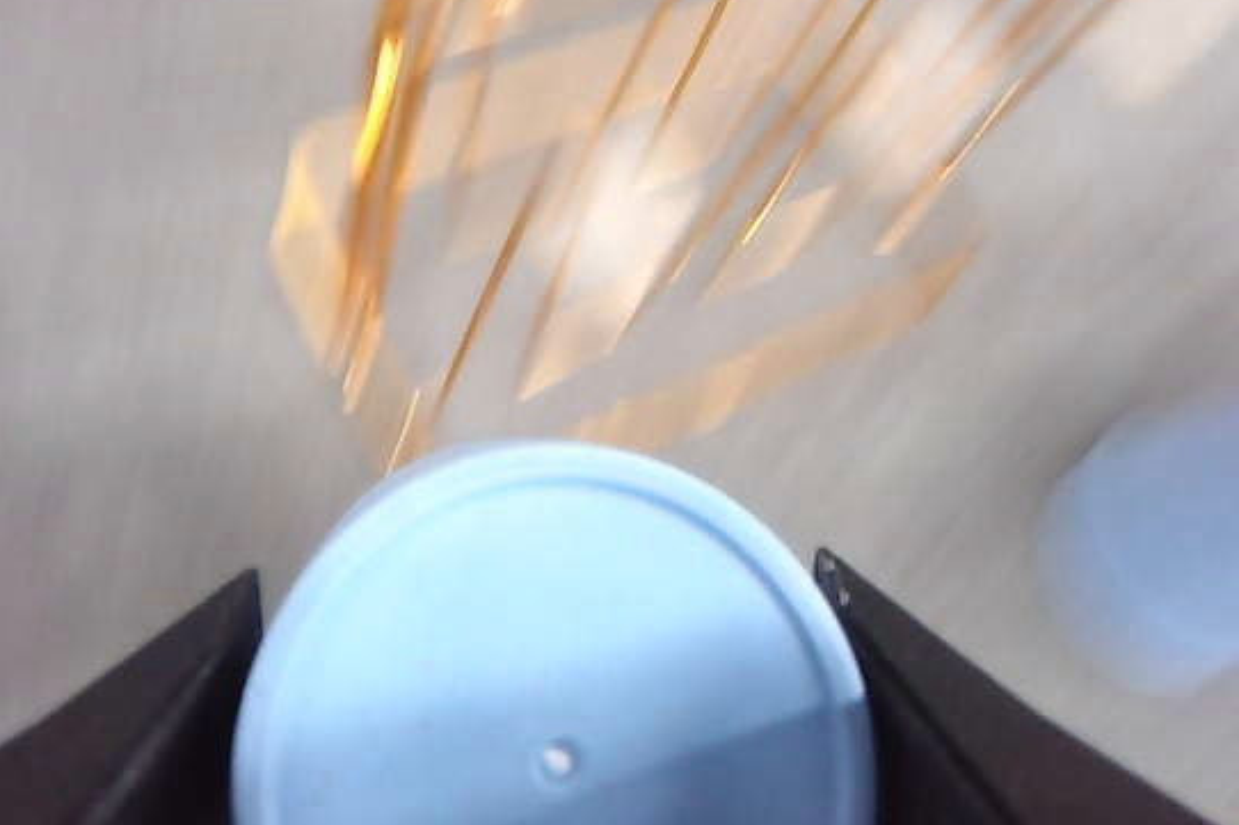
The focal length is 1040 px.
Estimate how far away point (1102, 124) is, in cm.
48.9
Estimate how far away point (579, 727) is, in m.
0.094
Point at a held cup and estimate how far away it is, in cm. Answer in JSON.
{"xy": [554, 684], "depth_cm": 9.5}
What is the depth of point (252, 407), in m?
0.346
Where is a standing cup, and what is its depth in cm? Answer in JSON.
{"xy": [1141, 542], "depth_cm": 36.3}
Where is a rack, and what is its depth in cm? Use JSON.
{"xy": [645, 190], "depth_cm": 42.0}
